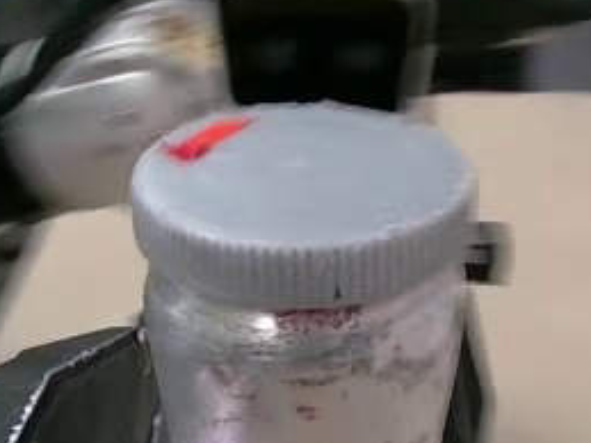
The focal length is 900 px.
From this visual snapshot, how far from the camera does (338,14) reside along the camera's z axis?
0.577ft

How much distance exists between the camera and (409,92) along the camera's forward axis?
0.622 feet

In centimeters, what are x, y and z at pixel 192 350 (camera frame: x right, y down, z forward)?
(-1.3, 1.7, 11.5)

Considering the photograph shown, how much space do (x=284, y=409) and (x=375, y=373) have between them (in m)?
0.01

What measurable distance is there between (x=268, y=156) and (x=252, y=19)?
0.06 metres

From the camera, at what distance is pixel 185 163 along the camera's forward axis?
126mm

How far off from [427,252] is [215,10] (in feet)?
0.29

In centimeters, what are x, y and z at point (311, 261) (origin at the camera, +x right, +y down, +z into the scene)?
(0.2, 0.5, 10.4)

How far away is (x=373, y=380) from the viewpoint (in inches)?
4.52

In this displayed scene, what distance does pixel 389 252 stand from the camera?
4.19 inches

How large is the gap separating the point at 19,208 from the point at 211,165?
18.7 cm

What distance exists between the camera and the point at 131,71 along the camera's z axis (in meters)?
0.26

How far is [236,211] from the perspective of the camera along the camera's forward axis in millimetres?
112

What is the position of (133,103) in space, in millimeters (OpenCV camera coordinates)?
(-45, -32, 257)

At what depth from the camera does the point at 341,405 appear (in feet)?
0.38

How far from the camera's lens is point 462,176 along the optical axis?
12.0cm
